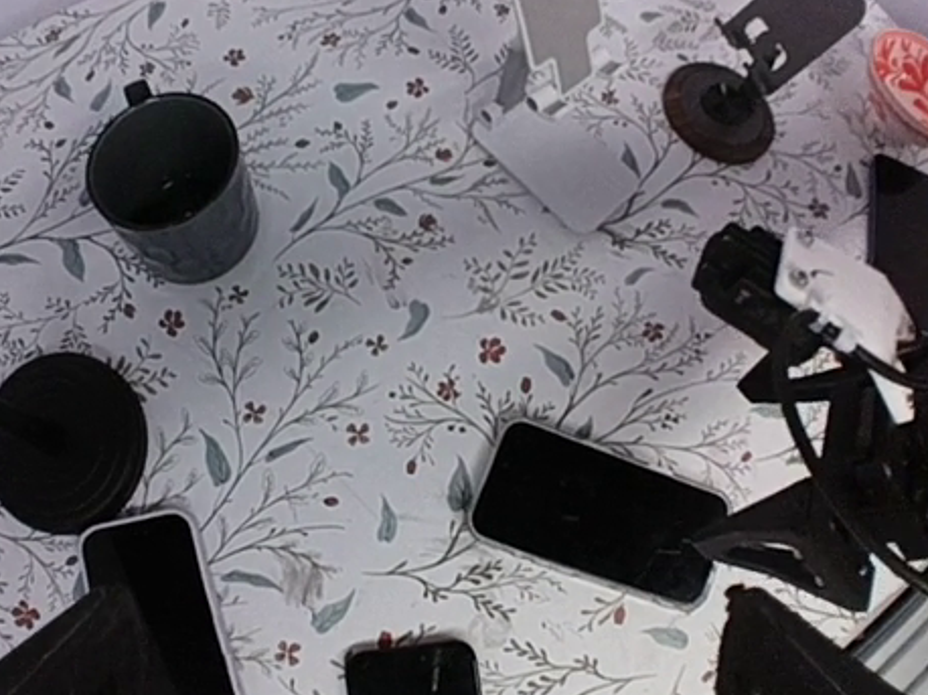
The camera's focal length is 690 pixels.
Would a gripper nudging the dark mug at column 169, row 179 straight to the image's vertical midline push it right or left?
(A) left (B) right
(B) right
If this camera image were flipped horizontally once, which side of the dark mug at column 169, row 179 would the dark phone at column 568, row 503 be on: left or right?
(A) right (B) left
(B) left
